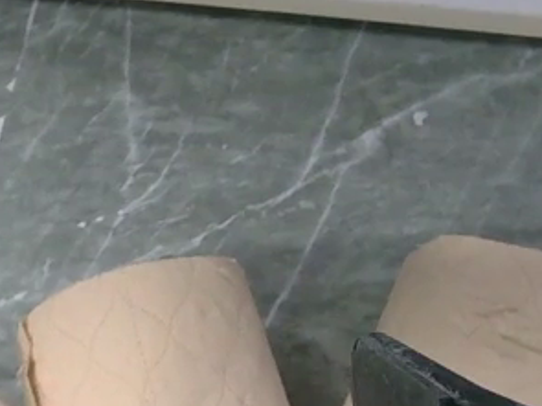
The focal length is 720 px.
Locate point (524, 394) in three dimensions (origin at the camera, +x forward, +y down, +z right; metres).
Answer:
(0.271, 0.069, 0.091)

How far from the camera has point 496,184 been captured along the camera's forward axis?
16.79 inches

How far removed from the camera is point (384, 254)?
1.342 ft

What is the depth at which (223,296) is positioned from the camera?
307 mm

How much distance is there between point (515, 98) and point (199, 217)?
19.7 centimetres

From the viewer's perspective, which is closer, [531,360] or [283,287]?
[531,360]

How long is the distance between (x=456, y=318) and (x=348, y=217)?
136 millimetres

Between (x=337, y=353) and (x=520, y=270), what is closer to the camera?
(x=520, y=270)

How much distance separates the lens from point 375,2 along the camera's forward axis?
0.407m

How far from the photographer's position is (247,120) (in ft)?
1.472

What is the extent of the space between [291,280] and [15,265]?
0.528 feet

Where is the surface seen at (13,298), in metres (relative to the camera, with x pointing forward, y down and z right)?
(0.401, 0.055, -0.149)

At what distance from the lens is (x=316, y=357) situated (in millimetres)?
384

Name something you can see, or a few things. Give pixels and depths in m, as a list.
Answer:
- tan roll (160, 403): 0.271 m

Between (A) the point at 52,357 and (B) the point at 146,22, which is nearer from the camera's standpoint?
(A) the point at 52,357

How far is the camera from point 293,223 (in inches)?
16.46

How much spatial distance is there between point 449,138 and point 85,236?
219 millimetres

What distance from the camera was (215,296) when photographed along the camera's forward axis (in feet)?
1.001
